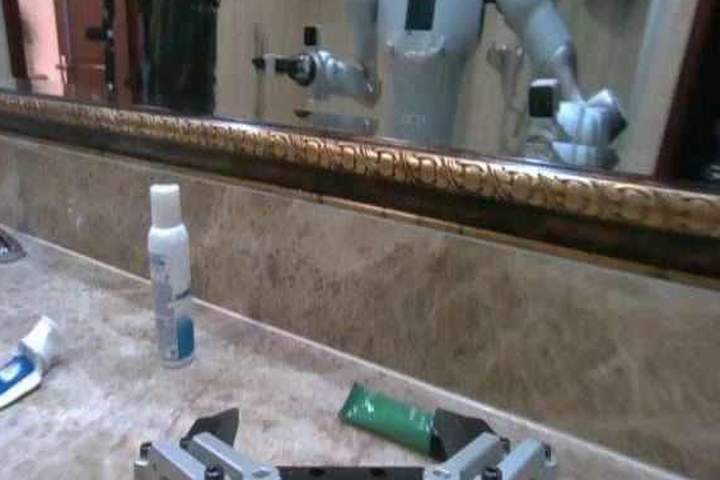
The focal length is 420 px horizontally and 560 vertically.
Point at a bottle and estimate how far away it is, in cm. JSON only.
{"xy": [172, 275], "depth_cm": 40.5}
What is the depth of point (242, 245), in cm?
50.4
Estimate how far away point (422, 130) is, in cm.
119.4
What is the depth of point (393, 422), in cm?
36.0
